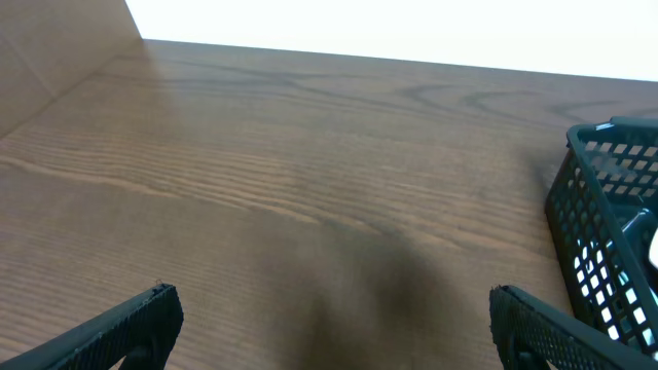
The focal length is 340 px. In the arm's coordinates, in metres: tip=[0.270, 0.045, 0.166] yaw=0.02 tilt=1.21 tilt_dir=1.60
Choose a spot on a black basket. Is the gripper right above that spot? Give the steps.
Black basket: pixel (601, 200)
Where the gripper would land: below the image
Gap right in the image ≈ 0.193 m
Gap up in the image ≈ 0.116 m
Image right, in the arm's axes = (cos(yaw), sin(yaw)) = (cos(0.02), sin(0.02)) = (1.000, 0.020)
Image up, in the arm's axes = (-sin(yaw), cos(yaw)) = (-0.020, 1.000)
Move = gap right × image right + gap up × image up = 0.193 × (1.000, 0.020) + 0.116 × (-0.020, 1.000) = (0.191, 0.120) m
Target = tip + move = (0.270, 0.045) + (0.191, 0.120) = (0.461, 0.165) m
Length of the move = √(0.191² + 0.120²) = 0.226 m
Lined up (within 0.02 m)? 0.226 ≥ 0.02, so no
